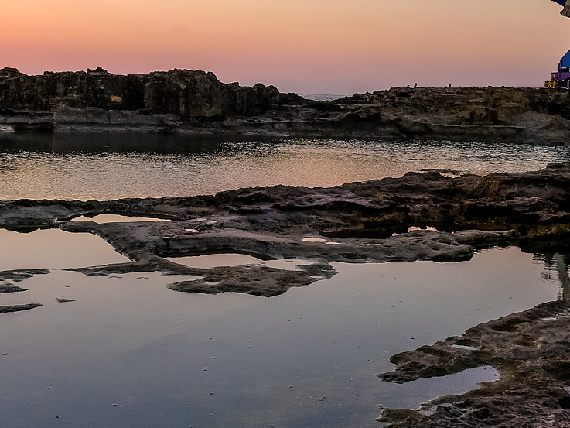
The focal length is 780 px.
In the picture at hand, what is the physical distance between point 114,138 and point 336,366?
3792 cm

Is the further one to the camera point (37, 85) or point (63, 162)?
point (37, 85)

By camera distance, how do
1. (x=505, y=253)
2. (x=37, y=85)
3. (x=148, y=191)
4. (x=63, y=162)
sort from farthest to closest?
(x=37, y=85)
(x=63, y=162)
(x=148, y=191)
(x=505, y=253)

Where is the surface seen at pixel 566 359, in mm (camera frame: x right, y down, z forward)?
(2487, 1283, 7421)

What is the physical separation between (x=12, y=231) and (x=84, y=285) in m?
4.25

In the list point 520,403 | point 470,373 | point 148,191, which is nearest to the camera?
point 520,403

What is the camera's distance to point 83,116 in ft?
170

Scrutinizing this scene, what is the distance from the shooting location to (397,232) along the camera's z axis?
1537cm

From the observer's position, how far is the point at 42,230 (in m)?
14.0

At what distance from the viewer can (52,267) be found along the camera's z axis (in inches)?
440

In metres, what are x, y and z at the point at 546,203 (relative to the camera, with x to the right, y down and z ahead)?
(5.19, -0.24, 16.40)

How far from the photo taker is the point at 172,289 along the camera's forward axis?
10255mm

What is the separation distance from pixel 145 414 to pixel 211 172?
2063 cm

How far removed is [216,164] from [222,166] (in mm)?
644

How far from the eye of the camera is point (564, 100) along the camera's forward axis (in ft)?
176

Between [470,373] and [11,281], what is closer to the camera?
[470,373]

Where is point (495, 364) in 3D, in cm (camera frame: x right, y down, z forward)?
(194, 140, 772)

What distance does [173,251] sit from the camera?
40.4 ft

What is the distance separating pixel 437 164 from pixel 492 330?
24673 millimetres

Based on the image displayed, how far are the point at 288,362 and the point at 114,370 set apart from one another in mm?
1674

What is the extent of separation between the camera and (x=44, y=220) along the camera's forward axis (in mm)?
14568

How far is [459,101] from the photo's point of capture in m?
55.0
